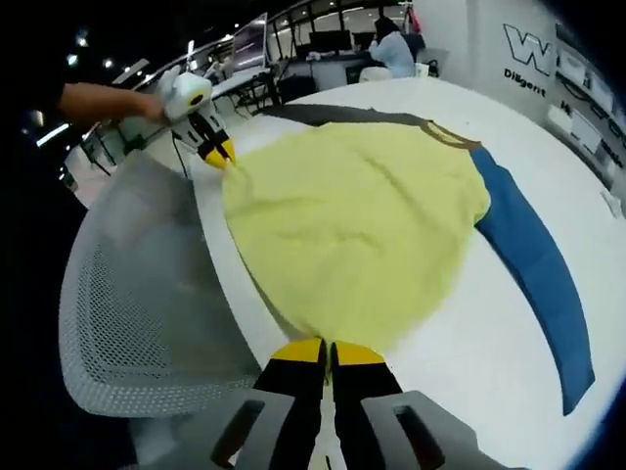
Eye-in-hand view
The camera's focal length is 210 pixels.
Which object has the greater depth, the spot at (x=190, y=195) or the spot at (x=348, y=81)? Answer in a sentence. Of the spot at (x=190, y=195) and the spot at (x=348, y=81), the one sitting further away is the spot at (x=348, y=81).
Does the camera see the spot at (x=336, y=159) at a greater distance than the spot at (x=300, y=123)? no
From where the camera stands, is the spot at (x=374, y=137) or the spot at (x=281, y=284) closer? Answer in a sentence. When the spot at (x=374, y=137) and the spot at (x=281, y=284) are compared by distance to the camera, the closer is the spot at (x=281, y=284).
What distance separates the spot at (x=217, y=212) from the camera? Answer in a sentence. The range from the camera to the spot at (x=217, y=212) is 27.8 centimeters.
